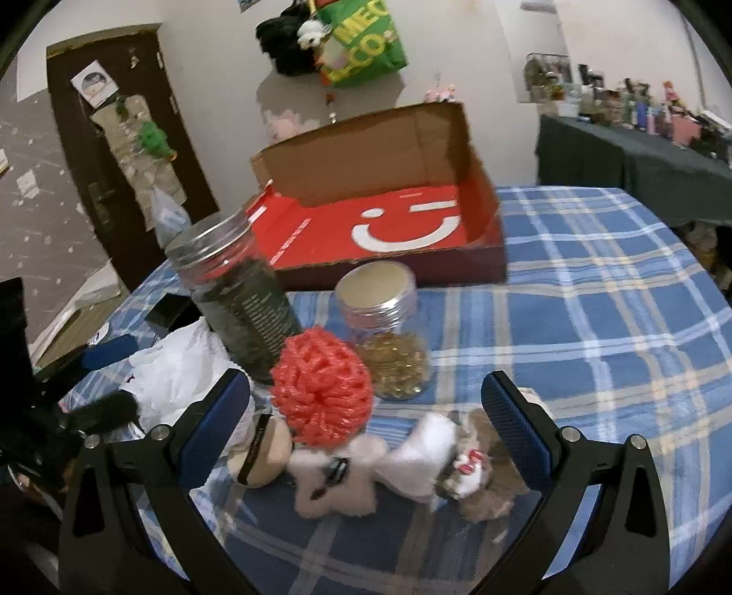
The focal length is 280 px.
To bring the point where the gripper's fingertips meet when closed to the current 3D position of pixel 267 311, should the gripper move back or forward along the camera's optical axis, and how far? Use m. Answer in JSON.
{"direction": "forward", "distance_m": 0.039}

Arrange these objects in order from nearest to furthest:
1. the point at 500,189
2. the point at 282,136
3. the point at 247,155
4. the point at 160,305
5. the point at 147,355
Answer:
the point at 147,355
the point at 160,305
the point at 500,189
the point at 282,136
the point at 247,155

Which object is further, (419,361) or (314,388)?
(419,361)

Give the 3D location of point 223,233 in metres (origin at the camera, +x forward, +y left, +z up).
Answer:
(0.135, 0.075, 0.031)

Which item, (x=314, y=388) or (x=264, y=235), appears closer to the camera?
(x=314, y=388)

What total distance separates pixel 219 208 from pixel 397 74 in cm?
133.5

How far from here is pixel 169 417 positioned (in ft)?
0.400

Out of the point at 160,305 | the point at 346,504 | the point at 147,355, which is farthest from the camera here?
the point at 160,305

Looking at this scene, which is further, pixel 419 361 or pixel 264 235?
pixel 264 235

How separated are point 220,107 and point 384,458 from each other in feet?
5.606

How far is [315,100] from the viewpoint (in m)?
1.079

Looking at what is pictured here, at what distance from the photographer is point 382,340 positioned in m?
0.137

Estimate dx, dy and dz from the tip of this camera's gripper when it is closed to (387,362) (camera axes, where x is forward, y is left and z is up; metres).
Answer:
(0.020, -0.012, -0.002)

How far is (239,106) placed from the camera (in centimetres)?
114.8

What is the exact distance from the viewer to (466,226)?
302mm

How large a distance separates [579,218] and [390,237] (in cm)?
24.4

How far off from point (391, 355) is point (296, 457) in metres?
0.082

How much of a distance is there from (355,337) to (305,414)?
0.047 meters

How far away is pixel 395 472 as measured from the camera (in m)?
0.111

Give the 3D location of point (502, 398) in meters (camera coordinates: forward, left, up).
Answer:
(0.086, -0.049, -0.038)

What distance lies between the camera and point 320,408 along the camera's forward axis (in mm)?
118

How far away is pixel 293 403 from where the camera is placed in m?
0.117

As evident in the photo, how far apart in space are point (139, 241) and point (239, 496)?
1441 millimetres

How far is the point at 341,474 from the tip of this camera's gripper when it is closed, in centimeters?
6.3

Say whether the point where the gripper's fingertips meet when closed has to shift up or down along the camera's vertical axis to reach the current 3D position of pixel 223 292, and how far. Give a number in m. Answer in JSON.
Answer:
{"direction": "up", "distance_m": 0.036}

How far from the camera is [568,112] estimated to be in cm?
73.4

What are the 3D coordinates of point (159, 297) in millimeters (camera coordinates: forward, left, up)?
(406, 361, -10)
